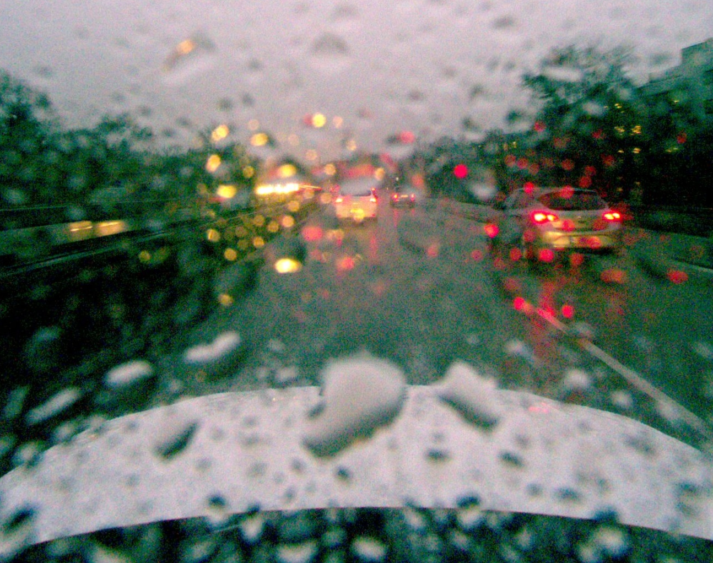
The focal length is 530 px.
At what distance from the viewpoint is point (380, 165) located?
19852 mm

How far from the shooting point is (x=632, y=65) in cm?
2640

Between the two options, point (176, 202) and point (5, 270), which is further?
point (176, 202)

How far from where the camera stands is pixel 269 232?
16.6 m

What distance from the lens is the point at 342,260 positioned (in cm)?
2050

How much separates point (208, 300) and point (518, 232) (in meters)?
5.29

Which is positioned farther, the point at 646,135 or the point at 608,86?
the point at 646,135

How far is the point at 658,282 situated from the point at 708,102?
68304mm

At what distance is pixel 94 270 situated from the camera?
5894mm

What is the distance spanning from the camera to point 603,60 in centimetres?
2696

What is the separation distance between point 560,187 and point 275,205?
46.4 ft

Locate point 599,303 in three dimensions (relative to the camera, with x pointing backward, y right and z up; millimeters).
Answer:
(-9027, 4000, -317)

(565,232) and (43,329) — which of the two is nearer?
(43,329)

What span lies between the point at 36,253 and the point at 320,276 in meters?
4.40

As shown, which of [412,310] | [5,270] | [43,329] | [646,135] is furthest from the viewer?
[646,135]

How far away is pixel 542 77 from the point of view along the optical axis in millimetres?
28274

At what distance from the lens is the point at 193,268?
959 cm

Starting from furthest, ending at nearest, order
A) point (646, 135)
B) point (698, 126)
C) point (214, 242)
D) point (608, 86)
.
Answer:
point (698, 126) > point (646, 135) > point (608, 86) > point (214, 242)

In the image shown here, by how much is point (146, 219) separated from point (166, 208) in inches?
12.9

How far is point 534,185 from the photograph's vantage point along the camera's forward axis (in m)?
9.07

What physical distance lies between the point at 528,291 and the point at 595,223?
1.59 meters

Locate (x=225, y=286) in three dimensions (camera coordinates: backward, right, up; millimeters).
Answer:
(-8559, -2064, -40)

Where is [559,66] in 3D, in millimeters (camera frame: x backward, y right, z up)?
(-26680, 10721, 11108)
